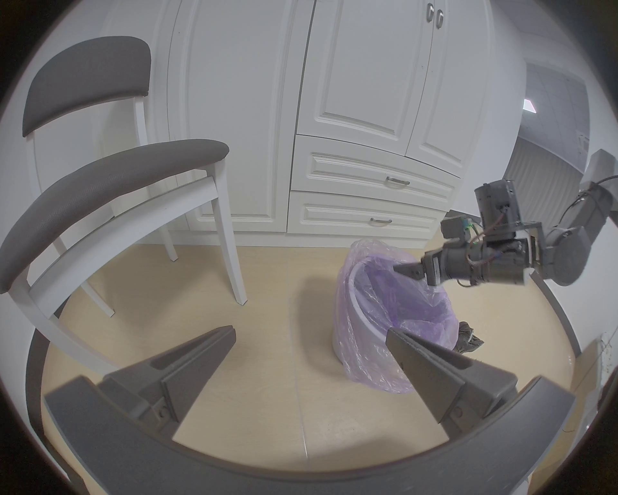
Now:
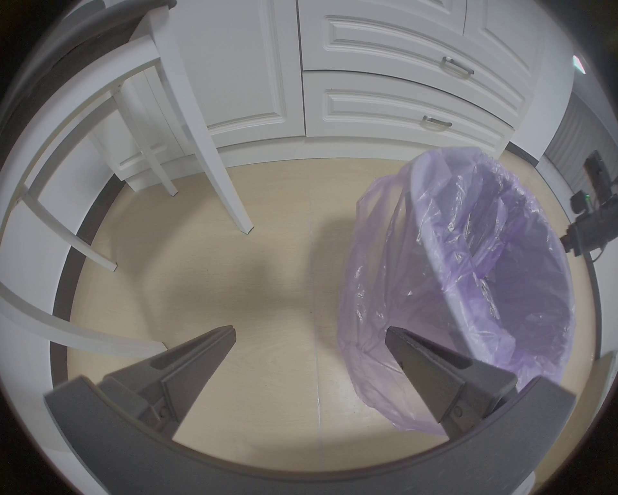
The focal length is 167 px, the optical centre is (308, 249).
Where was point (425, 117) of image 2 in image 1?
[372, 219]
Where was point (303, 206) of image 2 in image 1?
[283, 286]
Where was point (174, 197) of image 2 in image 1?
[175, 262]
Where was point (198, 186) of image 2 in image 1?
[197, 257]
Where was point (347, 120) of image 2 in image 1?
[316, 223]
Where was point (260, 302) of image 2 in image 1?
[255, 355]
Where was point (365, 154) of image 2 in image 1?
[328, 245]
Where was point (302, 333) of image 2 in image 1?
[286, 375]
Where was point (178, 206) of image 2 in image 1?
[179, 272]
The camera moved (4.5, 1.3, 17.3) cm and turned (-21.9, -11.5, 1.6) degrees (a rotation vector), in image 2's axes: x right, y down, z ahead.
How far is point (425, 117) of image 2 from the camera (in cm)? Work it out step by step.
Match in image 1: (372, 219)
Lens distortion: too large to triangulate
Depth: about 34.4 cm
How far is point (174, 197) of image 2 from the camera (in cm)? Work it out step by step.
Match in image 1: (175, 262)
Lens distortion: too large to triangulate
Depth: about 46.7 cm
